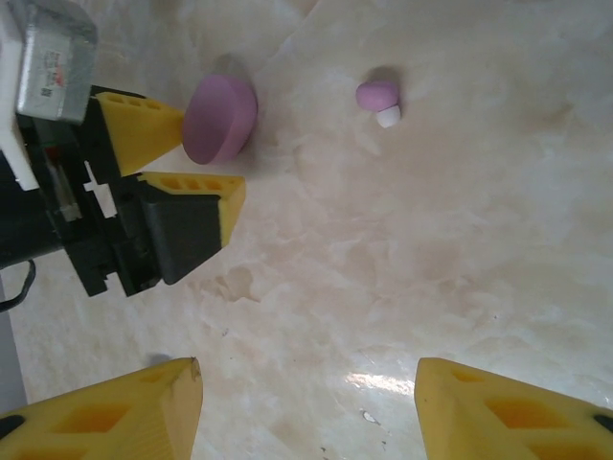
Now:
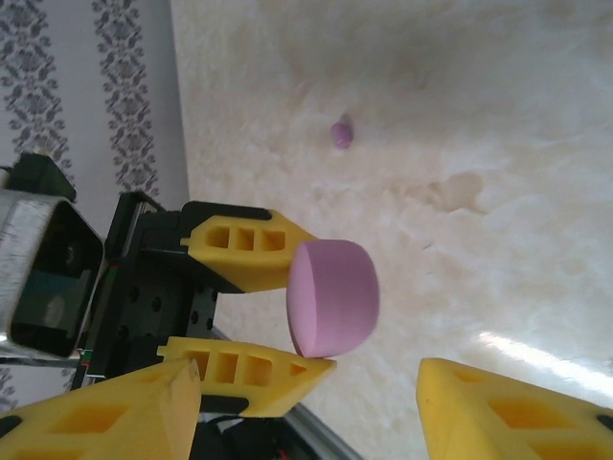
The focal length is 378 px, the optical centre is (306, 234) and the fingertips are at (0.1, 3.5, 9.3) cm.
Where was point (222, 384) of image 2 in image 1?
out of view
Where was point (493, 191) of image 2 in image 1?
[260, 281]
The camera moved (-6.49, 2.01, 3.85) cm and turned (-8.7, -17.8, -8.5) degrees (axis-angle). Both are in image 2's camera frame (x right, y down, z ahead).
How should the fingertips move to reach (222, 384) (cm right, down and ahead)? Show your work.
In image 1: out of view, so can't triangulate
Depth by eye ≈ 13.8 cm
Right of the camera = (x − centre x) × depth / focal length = (222 − 306) × 13.8 / 378 = -3.1 cm
Down from the camera = (y − centre y) × depth / focal length = (384 − 234) × 13.8 / 378 = 5.5 cm
Offset = (right, down, depth) − fingertips = (-3.1, 5.5, 13.8) − (0.1, 3.5, 9.3) = (-3.2, 2.0, 4.5) cm
Would closing now pinch that exact spot? no
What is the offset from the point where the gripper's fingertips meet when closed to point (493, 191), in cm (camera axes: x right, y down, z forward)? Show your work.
In image 1: (260, 281)
Lens distortion: small
Corrected for the turn = (260, 281) rotated by (8.7, 17.8, 8.5) degrees = (376, 225)
Disparity in x = 376 − 493 = -117 px
Pixels from centre = 376 − 306 = 70 px
Depth = (focal length × move right − pixels from centre × move ahead) / disparity = (378 × (-6.49) − 70 × 3.85) / (-117) = (-2453.22 − 269.5) / (-117) = -2722.72 / (-117) = 23.3 cm
Right of the camera = (x − centre x) × depth / focal length = (493 − 306) × 23.3 / 378 = 11.5 cm
Down from the camera = (y − centre y) × depth / focal length = (191 − 234) × 23.3 / 378 = -2.7 cm
Offset = (right, down, depth) − fingertips = (11.5, -2.7, 23.3) − (0.1, 3.5, 9.3) = (11.4, -6.2, 14.0) cm
Would closing now pinch that exact spot? no
